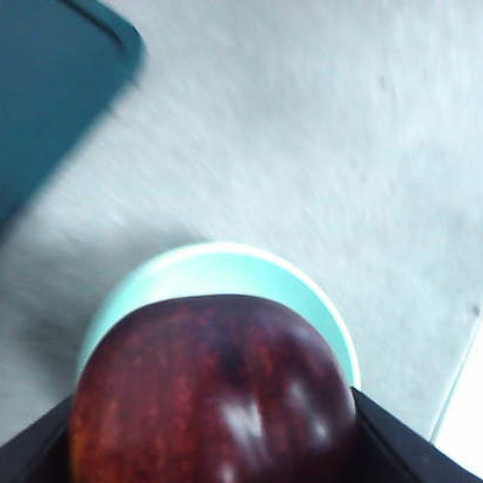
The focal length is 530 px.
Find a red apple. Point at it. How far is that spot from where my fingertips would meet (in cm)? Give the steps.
Where the fingertips would meet: at (220, 407), depth ≈ 12.3 cm
Red apple: at (213, 427), depth ≈ 8.8 cm
Ahead = object depth − fingertip depth = 8.8 − 12.3 = -3.5 cm
Right of the fingertips ≈ -0.1 cm
Down from the fingertips ≈ -0.5 cm
Straight-line distance = √(ahead² + right² + down²) = √((-3.5)² + (-0.1)² + (-0.5)²) = 3.5 cm
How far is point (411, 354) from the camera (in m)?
0.31
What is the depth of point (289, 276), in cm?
24.7
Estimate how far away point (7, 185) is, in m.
0.27
